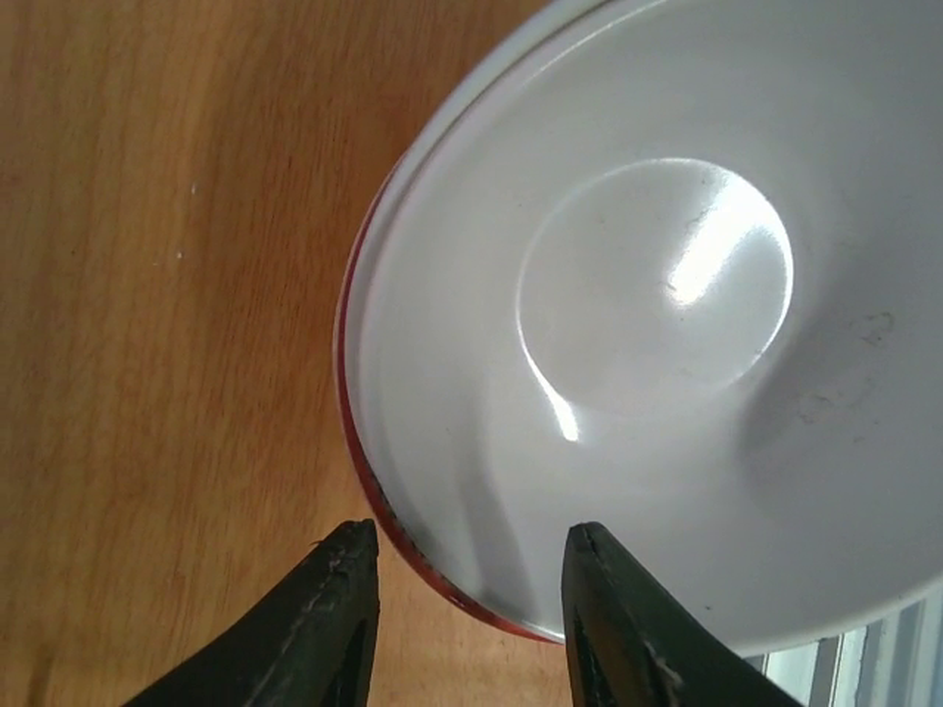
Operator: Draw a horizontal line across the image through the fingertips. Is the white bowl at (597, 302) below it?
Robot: no
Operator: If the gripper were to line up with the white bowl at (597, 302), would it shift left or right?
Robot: right
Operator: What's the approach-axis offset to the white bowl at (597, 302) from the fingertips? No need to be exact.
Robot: 4 centimeters
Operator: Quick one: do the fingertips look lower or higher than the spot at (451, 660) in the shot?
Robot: higher
